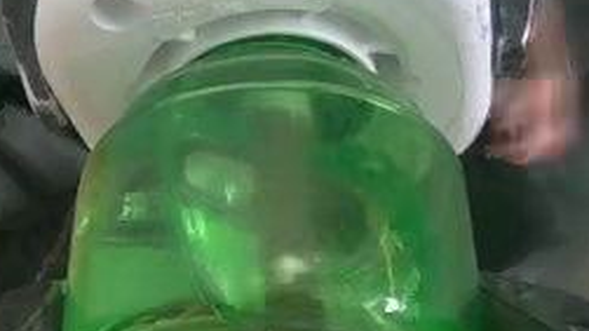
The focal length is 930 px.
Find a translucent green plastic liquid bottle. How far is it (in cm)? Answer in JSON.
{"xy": [271, 306], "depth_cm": 8.1}
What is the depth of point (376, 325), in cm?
8.2
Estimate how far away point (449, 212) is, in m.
0.091
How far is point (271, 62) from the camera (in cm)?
8.7
